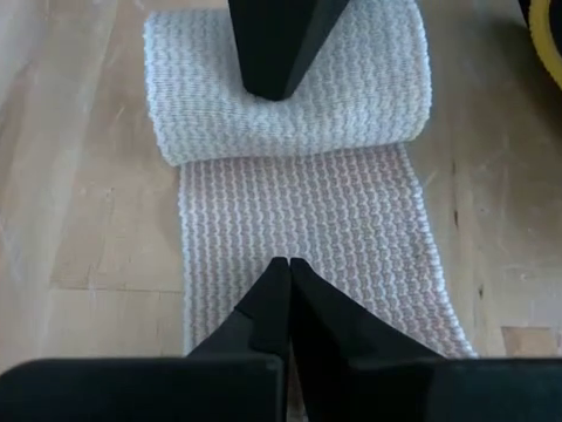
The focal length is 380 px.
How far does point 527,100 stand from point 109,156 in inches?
5.46

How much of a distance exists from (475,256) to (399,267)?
23 millimetres

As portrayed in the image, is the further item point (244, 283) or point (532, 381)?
point (244, 283)

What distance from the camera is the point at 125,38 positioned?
137 mm

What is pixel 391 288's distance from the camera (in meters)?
0.105

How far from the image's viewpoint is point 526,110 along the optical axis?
13.0 centimetres

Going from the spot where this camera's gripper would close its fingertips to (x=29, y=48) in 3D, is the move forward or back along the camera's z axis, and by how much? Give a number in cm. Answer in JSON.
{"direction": "forward", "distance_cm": 2.4}

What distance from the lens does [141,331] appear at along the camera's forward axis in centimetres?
10.0

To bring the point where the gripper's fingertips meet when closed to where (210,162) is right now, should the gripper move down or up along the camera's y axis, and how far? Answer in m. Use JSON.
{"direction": "up", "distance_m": 0.034}

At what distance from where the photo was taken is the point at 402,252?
0.108m

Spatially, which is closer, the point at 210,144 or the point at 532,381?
the point at 532,381

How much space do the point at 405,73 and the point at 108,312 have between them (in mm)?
103

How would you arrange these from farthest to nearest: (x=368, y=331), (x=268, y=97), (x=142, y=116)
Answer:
(x=142, y=116) > (x=268, y=97) > (x=368, y=331)

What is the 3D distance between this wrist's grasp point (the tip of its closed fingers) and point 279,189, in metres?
0.026

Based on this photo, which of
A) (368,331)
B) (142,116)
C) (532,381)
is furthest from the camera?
(142,116)

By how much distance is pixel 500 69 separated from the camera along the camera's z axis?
13.6 centimetres

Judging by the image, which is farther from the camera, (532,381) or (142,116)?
(142,116)

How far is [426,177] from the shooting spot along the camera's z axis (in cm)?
12.0

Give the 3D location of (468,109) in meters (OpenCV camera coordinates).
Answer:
(0.062, -0.033, 0.130)

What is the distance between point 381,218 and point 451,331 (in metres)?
0.034

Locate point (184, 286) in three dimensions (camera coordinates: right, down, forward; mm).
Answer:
(-27, 21, 104)

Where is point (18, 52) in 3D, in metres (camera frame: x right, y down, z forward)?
(-0.098, -0.059, 0.133)

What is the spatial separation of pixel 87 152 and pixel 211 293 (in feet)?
0.204

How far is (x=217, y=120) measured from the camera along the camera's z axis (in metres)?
0.101

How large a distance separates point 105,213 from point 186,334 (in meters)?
0.044

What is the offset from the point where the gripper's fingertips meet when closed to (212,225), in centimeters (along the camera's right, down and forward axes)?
(-2.2, -1.5, 0.1)

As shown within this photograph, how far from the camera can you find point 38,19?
0.139 metres
